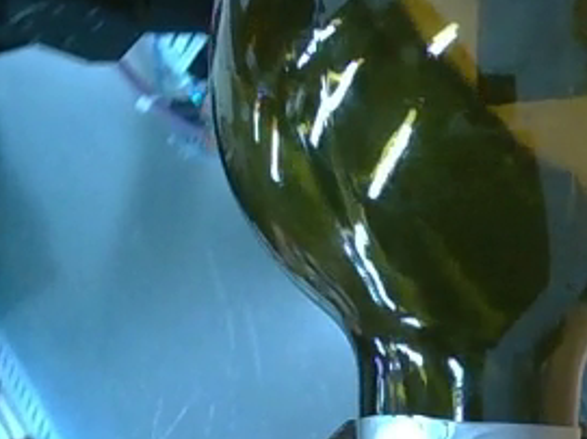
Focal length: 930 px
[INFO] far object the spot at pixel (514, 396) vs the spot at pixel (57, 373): the spot at pixel (57, 373)
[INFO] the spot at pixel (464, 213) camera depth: 10 cm
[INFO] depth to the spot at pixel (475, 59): 10 cm
